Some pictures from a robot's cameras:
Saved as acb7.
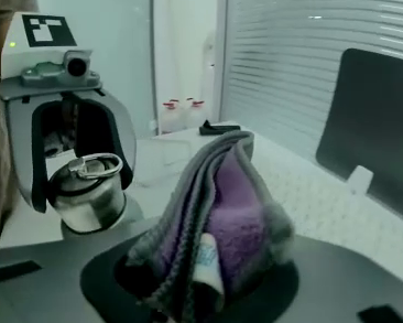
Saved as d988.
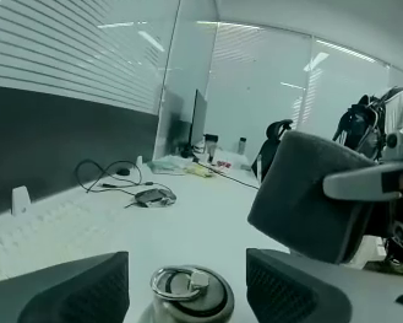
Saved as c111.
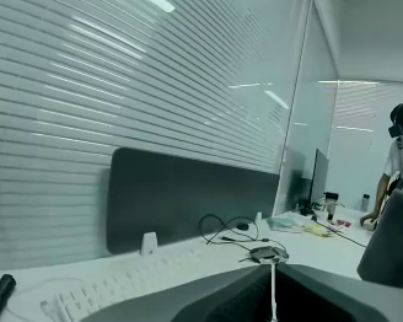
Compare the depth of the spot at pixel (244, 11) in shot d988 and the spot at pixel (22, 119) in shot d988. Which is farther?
spot at pixel (244, 11) in shot d988

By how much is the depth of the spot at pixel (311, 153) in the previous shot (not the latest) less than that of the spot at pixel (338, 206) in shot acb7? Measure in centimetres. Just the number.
2.8

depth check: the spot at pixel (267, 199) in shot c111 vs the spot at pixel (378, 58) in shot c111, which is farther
spot at pixel (378, 58) in shot c111

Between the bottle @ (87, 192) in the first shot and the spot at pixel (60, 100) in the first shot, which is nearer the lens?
bottle @ (87, 192) in the first shot

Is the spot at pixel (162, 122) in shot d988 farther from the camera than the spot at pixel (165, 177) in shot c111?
Yep.

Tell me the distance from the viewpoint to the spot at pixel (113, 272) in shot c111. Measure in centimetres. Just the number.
36.3

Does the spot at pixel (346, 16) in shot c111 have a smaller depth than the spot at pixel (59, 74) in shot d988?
Nope.

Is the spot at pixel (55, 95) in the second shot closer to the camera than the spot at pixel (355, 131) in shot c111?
Yep.

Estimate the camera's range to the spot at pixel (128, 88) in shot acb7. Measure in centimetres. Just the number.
118.6

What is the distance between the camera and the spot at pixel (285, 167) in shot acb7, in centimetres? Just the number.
34.0

